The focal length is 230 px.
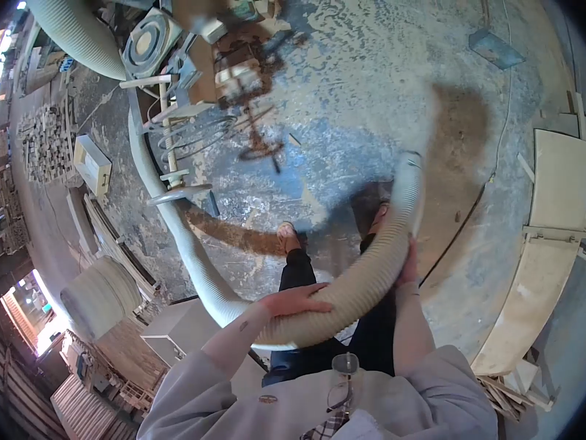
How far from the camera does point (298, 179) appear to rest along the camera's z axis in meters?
1.13

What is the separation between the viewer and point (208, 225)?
4.480 feet

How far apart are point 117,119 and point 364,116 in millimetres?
1797

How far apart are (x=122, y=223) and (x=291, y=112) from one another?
68.95 inches

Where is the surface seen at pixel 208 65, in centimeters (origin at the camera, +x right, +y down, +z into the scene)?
(-26.4, -49.3, 55.9)

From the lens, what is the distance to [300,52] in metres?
0.88

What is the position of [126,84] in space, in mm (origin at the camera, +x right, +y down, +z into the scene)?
(-496, -411, 446)

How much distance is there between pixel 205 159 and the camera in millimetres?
1219

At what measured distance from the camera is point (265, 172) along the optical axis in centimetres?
116.7

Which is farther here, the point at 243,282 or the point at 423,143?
the point at 243,282

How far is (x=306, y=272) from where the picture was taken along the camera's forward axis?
3.599 feet

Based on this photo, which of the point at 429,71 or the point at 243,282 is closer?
the point at 429,71

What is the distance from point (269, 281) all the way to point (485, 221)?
141.0 centimetres

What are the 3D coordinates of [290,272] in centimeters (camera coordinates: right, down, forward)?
(-1.4, 26.8, 112.9)

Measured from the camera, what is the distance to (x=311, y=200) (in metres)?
1.16

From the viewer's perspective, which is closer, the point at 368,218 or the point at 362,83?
the point at 362,83

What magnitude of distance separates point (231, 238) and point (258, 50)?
110.6 centimetres

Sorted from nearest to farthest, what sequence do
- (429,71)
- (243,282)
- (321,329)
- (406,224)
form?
(321,329) → (406,224) → (429,71) → (243,282)

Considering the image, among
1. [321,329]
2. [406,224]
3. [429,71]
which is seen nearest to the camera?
[321,329]

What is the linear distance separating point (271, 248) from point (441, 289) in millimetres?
1105

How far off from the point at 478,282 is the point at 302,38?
69.06 inches

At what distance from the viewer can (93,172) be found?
4.822 feet

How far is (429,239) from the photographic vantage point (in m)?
1.04
